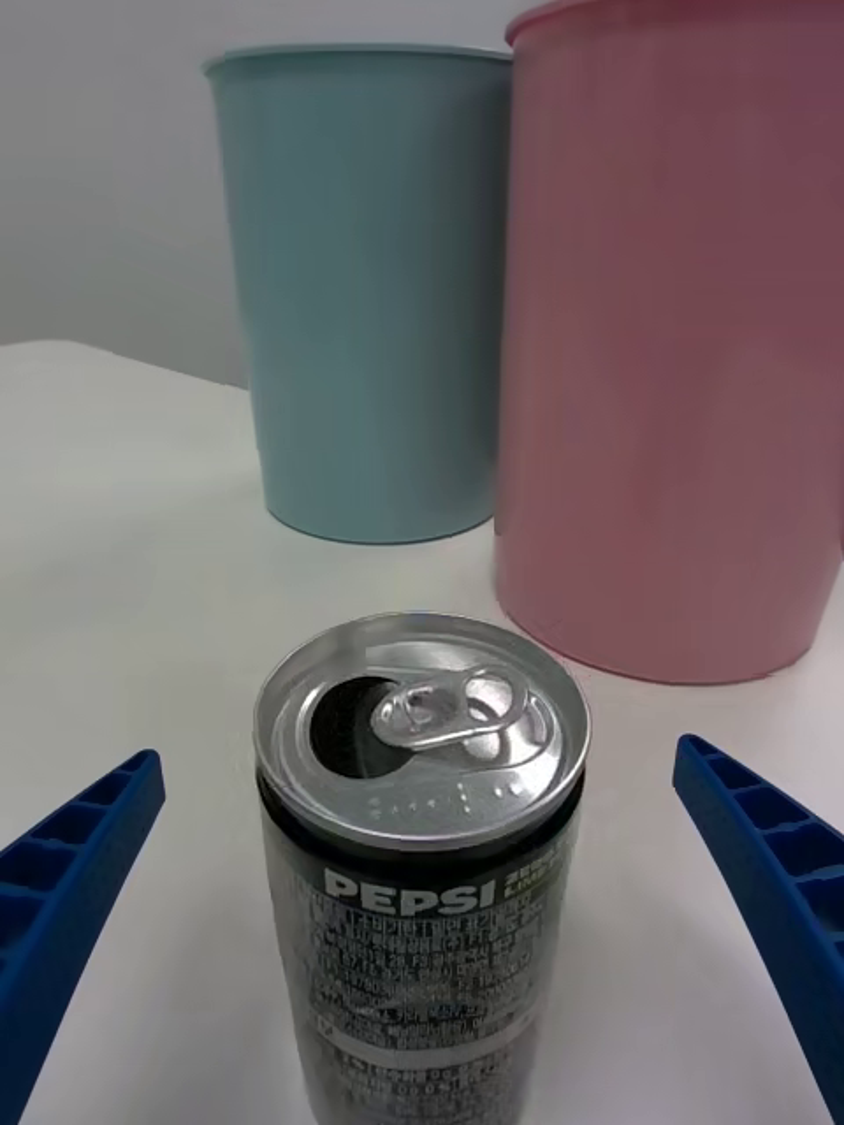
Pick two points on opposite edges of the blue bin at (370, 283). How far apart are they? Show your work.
True size ≈ 21.9 cm
Opposite edges: (358, 46), (358, 544)
Size in pixels = 544 − 46 = 498 px
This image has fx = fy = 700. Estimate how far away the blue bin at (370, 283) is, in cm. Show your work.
Depth = focal length × true size / size in pixels = 700 × 21.9 / 498 = 30.8 cm
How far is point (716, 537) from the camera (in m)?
0.240
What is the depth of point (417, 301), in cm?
31.3
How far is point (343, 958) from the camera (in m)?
0.103
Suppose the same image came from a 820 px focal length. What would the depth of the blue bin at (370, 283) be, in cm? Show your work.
Depth = focal length × true size / size in pixels = 820 × 21.9 / 498 = 36.1 cm
